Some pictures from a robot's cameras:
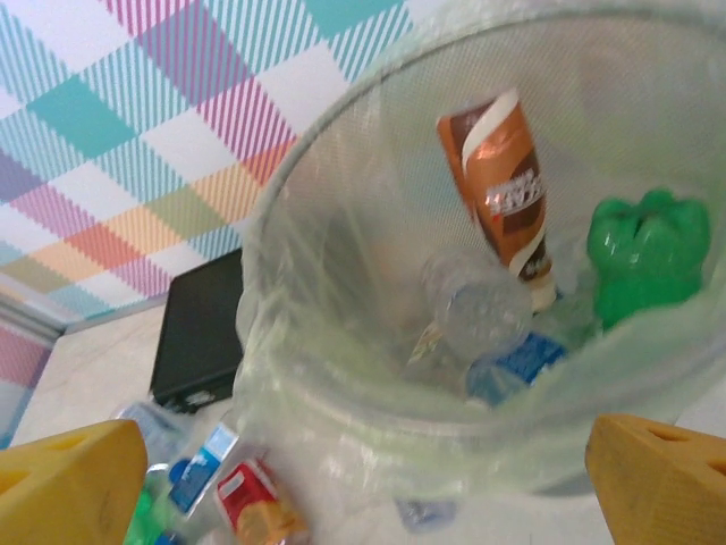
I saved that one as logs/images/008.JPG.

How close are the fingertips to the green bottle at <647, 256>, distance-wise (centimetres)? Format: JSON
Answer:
{"answer_cm": 22.4}
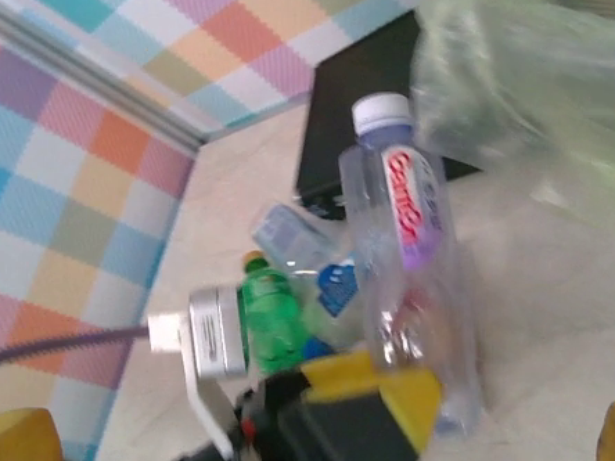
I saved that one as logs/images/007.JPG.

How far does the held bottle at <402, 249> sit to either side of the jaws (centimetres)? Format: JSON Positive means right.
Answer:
{"right_cm": 3.9}
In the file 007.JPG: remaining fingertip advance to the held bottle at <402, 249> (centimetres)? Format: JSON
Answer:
{"answer_cm": 17.2}
